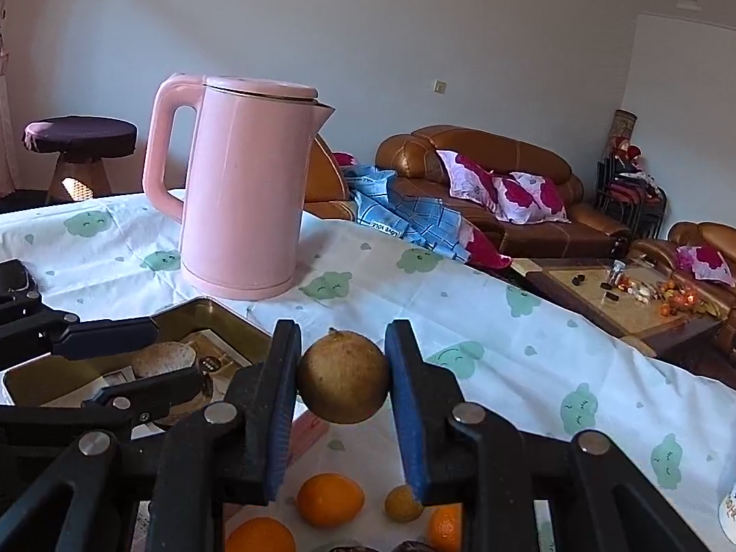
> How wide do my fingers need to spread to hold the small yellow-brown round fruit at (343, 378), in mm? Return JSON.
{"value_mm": 24}
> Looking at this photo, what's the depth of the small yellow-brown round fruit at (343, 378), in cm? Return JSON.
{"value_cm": 10}
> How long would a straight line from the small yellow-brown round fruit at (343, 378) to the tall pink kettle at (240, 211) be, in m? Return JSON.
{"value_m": 0.34}
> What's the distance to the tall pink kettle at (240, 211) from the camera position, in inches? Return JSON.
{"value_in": 17}
